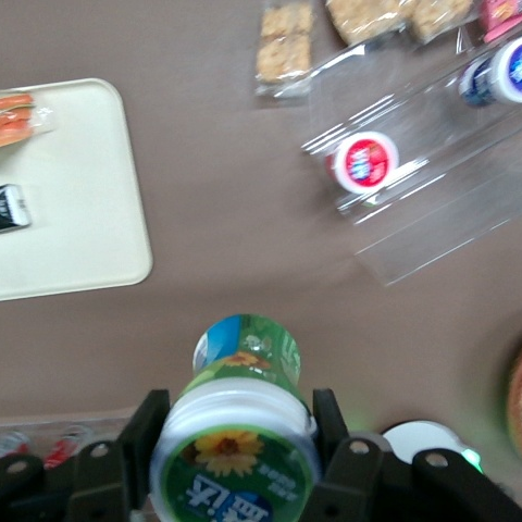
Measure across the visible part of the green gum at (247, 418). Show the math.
True size: about 4.5 cm
Opposite edges: (168, 418), (313, 418)
Size in the image = 313 - 168 = 145 px
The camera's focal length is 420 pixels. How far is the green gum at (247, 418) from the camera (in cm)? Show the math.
Depth = focal length * true size / size in the image = 420 * 4.5 / 145 = 13.0 cm
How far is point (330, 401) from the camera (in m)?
0.134
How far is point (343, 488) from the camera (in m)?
0.083
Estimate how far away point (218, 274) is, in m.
0.586
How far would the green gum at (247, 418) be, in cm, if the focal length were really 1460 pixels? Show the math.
Depth = focal length * true size / size in the image = 1460 * 4.5 / 145 = 45.3 cm
